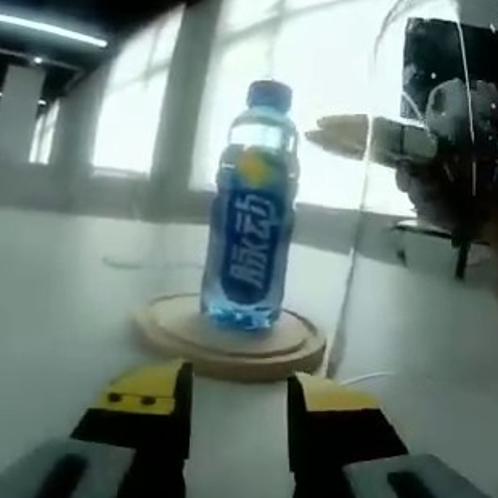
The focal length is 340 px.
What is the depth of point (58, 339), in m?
0.226
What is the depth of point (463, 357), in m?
0.287
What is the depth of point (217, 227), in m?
0.273
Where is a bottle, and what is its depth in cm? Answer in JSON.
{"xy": [257, 174], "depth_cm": 25.7}
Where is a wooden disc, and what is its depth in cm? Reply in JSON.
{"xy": [240, 355], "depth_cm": 23.4}
